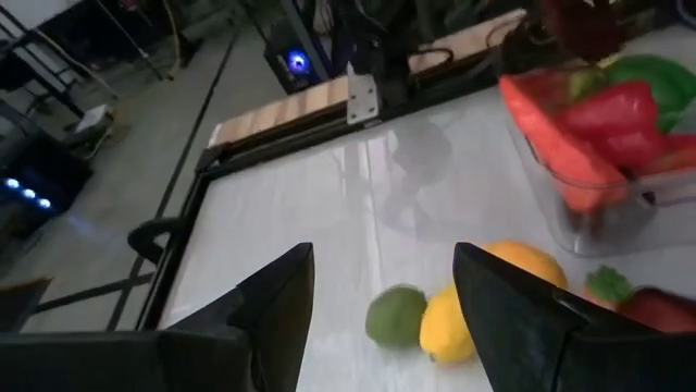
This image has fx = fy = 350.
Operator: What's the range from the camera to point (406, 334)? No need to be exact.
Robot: 292 mm.
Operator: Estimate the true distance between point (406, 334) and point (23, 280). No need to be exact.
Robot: 3076 mm.
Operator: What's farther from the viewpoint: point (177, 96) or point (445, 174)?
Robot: Point (177, 96).
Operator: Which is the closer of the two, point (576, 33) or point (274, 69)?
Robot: Point (576, 33).
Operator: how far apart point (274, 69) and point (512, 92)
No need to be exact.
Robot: 1874 mm.
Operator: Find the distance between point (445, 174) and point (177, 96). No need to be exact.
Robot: 3600 mm.
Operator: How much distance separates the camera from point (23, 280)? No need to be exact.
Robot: 2345 mm.
